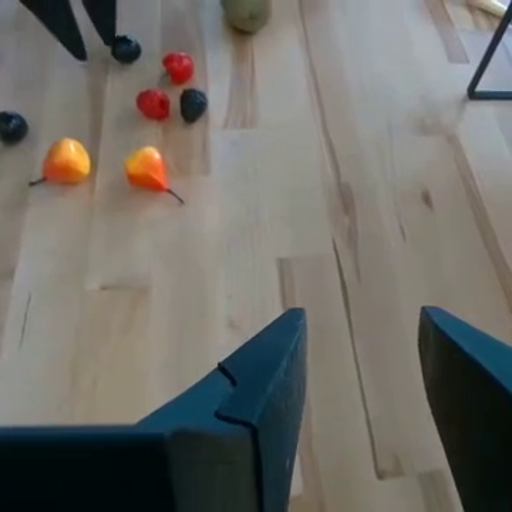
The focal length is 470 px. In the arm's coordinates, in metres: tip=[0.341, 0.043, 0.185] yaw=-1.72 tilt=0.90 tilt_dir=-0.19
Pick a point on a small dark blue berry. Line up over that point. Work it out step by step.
Small dark blue berry: at (127, 49)
Spot straight below the gripper: (329, 453)
Error right in the picture ≈ -0.180 m
Error up in the picture ≈ 0.326 m
Picture right, in the arm's axes = (cos(yaw), sin(yaw)) = (cos(-1.72), sin(-1.72)) = (-0.149, -0.989)
Picture up, in the arm's axes = (-sin(yaw), cos(yaw)) = (0.989, -0.149)
Move = error right * picture right + error up * picture up = -0.180 * (-0.149, -0.989) + 0.326 * (0.989, -0.149) = (0.349, 0.129) m
New position = tip + move = (0.341, 0.043) + (0.349, 0.129) = (0.690, 0.172) m
Distance to move = sqrt(0.349^2 + 0.129^2) = 0.372 m
Lined up before the move (within 0.02 m)? 0.372 >= 0.02, so no
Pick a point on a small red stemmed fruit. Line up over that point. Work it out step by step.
Small red stemmed fruit: at (178, 63)
Spot straight below the gripper: (329, 453)
Error right in the picture ≈ -0.134 m
Error up in the picture ≈ 0.310 m
Picture right, in the arm's axes = (cos(yaw), sin(yaw)) = (cos(-1.72), sin(-1.72)) = (-0.149, -0.989)
Picture up, in the arm's axes = (-sin(yaw), cos(yaw)) = (0.989, -0.149)
Move = error right * picture right + error up * picture up = -0.134 * (-0.149, -0.989) + 0.310 * (0.989, -0.149) = (0.327, 0.086) m
New position = tip + move = (0.341, 0.043) + (0.327, 0.086) = (0.668, 0.129) m
Distance to move = sqrt(0.327^2 + 0.086^2) = 0.338 m
Lined up before the move (within 0.02 m)? 0.338 >= 0.02, so no
